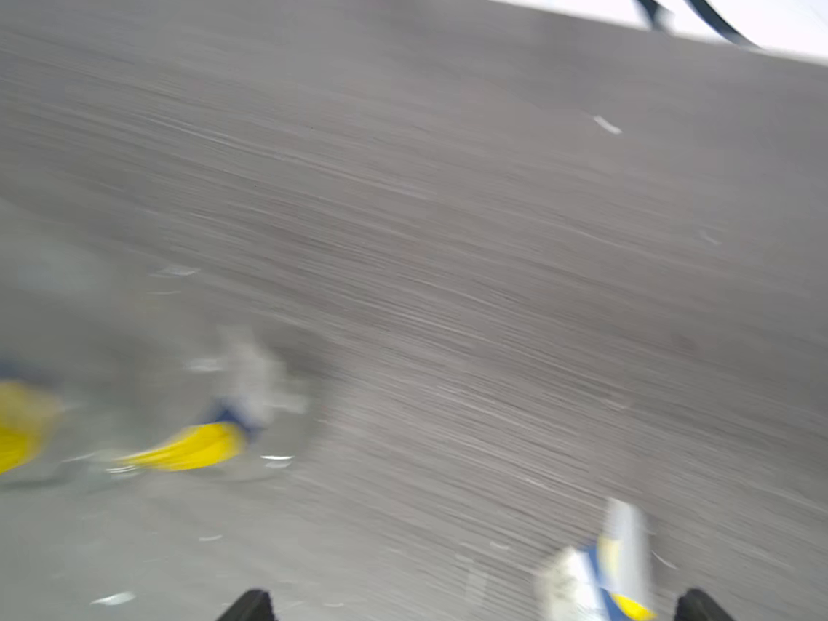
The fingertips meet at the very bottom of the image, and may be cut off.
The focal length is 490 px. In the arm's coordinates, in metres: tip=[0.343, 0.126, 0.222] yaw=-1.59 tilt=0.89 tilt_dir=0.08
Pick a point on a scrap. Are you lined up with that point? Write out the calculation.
Scrap: at (599, 589)
Going straight down, the gripper lands at: (527, 585)
Gap right in the image ≈ 0.041 m
Gap up in the image ≈ -0.001 m
Image right, in the arm's axes = (cos(yaw), sin(yaw)) = (cos(-1.59), sin(-1.59)) = (-0.019, -1.000)
Image up, in the arm's axes = (-sin(yaw), cos(yaw)) = (1.000, -0.019)
Move = gap right × image right + gap up × image up = 0.041 × (-0.019, -1.000) + (-0.001) × (1.000, -0.019) = (-0.002, -0.041) m
New position = tip + move = (0.343, 0.126) + (-0.002, -0.041) = (0.341, 0.085) m
Distance to move = √((-0.002)² + (-0.041)²) = 0.041 m
Lined up (within 0.02 m)? 0.041 ≥ 0.02, so no
